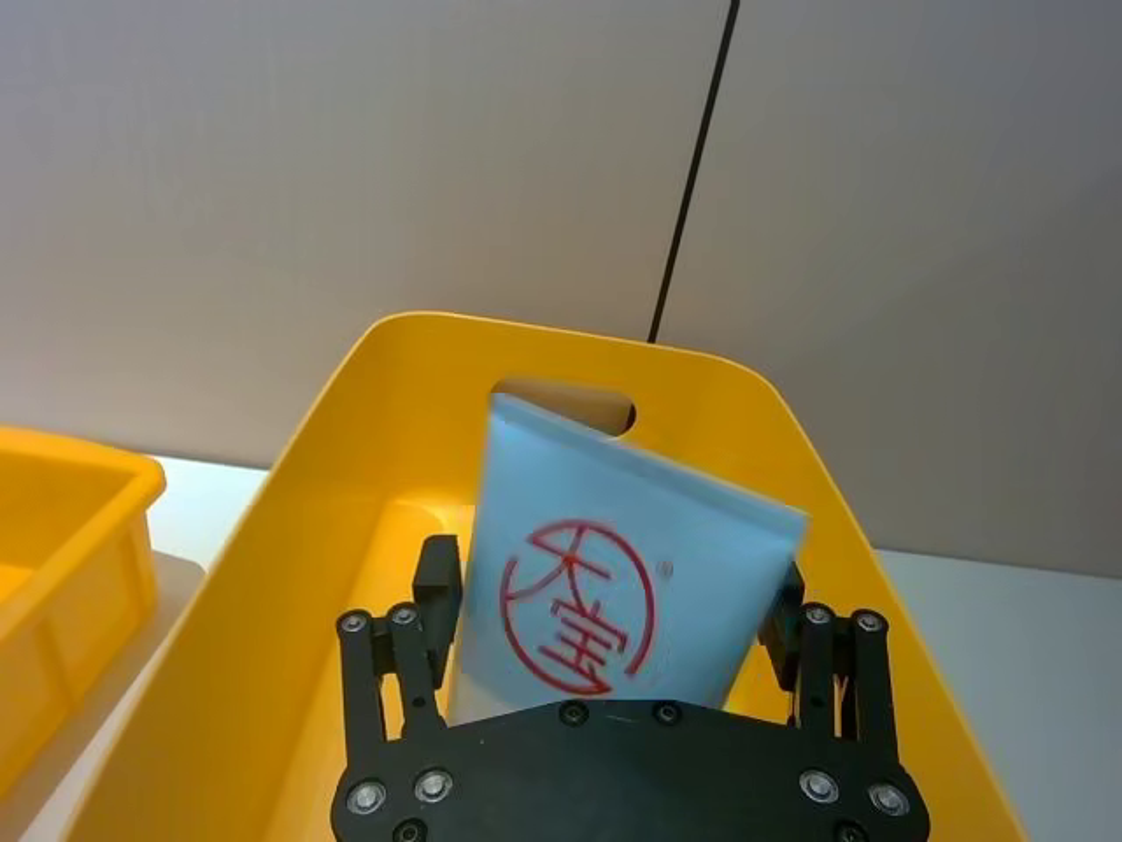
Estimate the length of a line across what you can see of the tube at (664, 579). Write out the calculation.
True span ≈ 6.8 cm
Opposite edges: (470, 554), (774, 594)
Span in the image = sqrt((774 - 470)^2 + (594 - 554)^2) = 307 px
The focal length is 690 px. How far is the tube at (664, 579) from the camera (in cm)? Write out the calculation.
Depth = focal length * true span / span in the image = 690 * 6.8 / 307 = 15.3 cm
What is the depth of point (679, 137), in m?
0.316
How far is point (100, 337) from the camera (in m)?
0.364
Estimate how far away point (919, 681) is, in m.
0.209
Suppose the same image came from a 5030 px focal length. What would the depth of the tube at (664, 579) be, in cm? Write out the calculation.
Depth = focal length * true span / span in the image = 5030 * 6.8 / 307 = 111.4 cm
